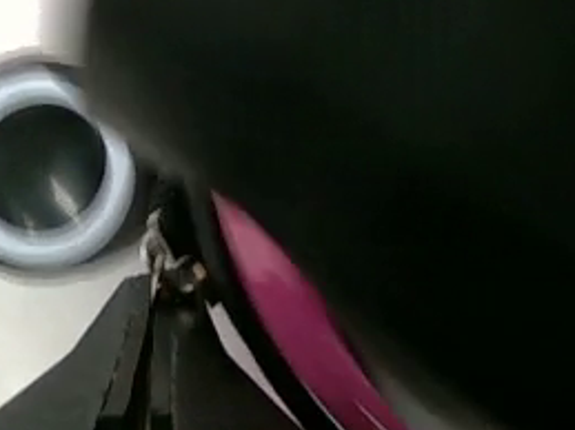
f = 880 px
<question>What's the as-the-crow-flies distance from the spot at (56, 402) to the grey-rimmed wheel located at (34, 167)?</question>
<answer>~16.7 centimeters</answer>
<question>What's the camera's distance to the grey-rimmed wheel located at (34, 167)?</question>
<answer>It's about 24.6 centimeters away.</answer>
<question>what depth is the spot at (29, 300) at</question>
<answer>The depth is 24.5 centimeters.</answer>
